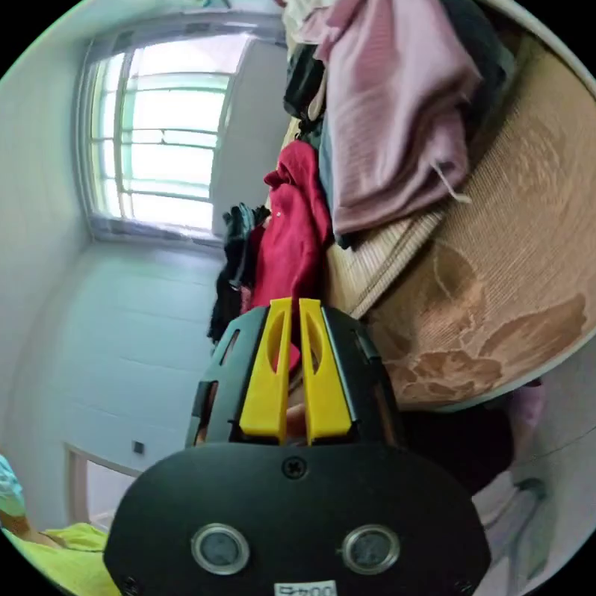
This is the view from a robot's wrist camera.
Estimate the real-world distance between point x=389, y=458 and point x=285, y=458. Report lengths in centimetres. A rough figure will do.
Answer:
Approximately 3 centimetres.
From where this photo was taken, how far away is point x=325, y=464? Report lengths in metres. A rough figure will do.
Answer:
Approximately 0.04 metres.
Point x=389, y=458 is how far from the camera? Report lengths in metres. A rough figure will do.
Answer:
Approximately 0.04 metres.
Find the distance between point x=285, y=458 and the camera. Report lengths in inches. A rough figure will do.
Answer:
Approximately 2 inches.
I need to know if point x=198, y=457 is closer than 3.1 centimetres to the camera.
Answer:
Nope.
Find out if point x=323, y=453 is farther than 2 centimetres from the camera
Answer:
Yep.
